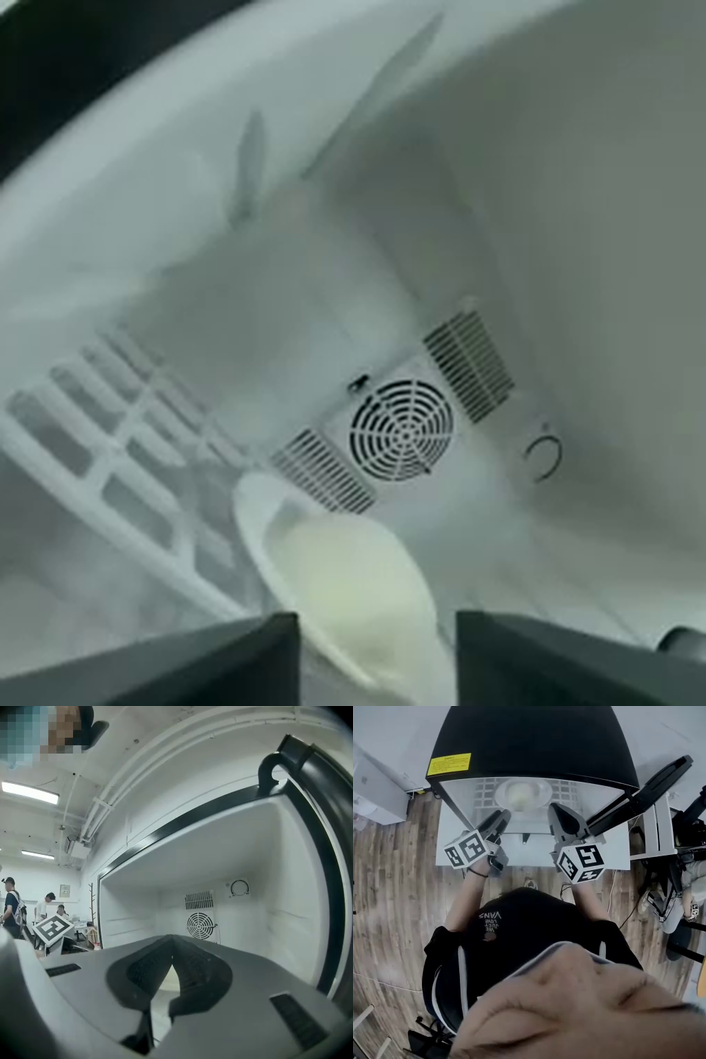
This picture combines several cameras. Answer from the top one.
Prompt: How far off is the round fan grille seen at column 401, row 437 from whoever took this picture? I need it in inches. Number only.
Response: 11.8

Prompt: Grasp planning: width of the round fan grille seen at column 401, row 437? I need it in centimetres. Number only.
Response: 8.1

